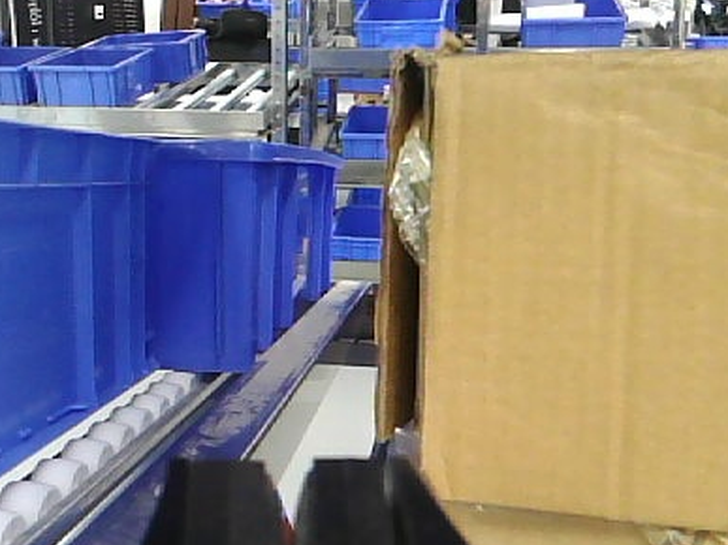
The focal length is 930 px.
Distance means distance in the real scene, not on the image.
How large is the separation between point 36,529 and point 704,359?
28.4 centimetres

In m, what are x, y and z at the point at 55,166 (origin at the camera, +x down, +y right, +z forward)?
(-0.054, -0.154, 0.455)

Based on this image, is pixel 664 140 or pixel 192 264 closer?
pixel 664 140

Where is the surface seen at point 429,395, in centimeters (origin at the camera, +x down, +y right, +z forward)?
(4.3, 2.3, 32.9)

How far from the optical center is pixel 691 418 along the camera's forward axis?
12.33 inches

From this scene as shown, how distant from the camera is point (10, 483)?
427mm

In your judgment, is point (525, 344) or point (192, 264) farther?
point (192, 264)

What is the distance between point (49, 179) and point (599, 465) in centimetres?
29.0

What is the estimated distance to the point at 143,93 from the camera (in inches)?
104.04

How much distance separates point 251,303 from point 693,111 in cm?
40.9

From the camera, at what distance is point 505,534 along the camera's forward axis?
0.34m

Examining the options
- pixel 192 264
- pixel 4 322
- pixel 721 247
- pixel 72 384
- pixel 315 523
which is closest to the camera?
pixel 315 523

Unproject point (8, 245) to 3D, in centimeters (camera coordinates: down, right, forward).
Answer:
(-1.3, -16.3, 41.6)

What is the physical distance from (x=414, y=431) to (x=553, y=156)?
10.7 centimetres

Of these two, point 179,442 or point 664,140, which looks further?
point 179,442

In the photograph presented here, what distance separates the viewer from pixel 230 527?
0.09 metres

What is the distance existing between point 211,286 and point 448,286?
35.5cm

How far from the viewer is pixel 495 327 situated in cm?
32.3

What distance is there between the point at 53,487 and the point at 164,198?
254 mm

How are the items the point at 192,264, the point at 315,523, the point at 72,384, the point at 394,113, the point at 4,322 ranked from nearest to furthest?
1. the point at 315,523
2. the point at 394,113
3. the point at 4,322
4. the point at 72,384
5. the point at 192,264

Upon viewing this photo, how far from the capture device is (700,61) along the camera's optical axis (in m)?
0.31

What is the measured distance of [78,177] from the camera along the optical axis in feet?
1.60

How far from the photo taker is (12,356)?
0.43 meters
